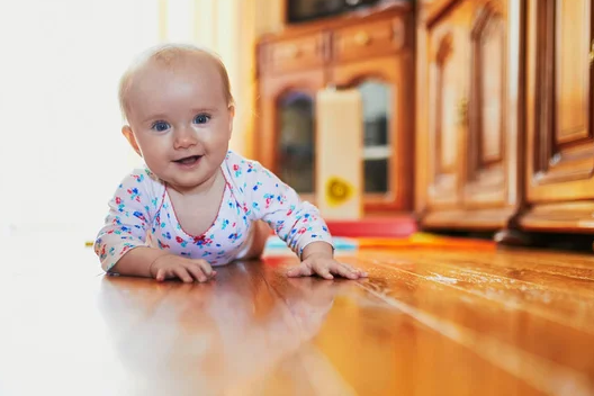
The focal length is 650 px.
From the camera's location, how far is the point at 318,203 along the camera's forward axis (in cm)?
232

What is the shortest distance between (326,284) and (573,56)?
0.80m

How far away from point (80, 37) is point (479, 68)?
146 centimetres

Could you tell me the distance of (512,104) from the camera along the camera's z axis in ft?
5.02

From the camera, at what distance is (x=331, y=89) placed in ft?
8.34

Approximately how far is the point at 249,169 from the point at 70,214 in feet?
4.80

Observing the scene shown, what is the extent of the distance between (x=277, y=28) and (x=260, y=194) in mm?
2304

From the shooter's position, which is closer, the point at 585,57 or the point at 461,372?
the point at 461,372

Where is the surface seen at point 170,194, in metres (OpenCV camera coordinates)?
(-0.20, -0.01, 1.05)

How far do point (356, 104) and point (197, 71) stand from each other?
1416 millimetres

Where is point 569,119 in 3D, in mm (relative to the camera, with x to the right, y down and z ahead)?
(541, -155, 1306)

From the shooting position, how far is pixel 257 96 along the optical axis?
2.98 m

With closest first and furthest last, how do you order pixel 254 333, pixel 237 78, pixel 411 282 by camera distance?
pixel 254 333
pixel 411 282
pixel 237 78

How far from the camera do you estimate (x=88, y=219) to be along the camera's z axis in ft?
7.88

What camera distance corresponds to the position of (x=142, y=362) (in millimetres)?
404

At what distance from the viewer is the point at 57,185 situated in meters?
2.33

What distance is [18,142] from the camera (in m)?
2.19

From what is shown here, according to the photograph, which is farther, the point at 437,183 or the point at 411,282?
the point at 437,183

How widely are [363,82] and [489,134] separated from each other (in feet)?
3.18

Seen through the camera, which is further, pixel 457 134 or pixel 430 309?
pixel 457 134

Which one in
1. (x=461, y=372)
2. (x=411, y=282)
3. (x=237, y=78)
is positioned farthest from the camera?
(x=237, y=78)

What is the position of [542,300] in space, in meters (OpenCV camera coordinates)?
(0.23, 0.10, 0.63)

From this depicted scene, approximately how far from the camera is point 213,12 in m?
2.96
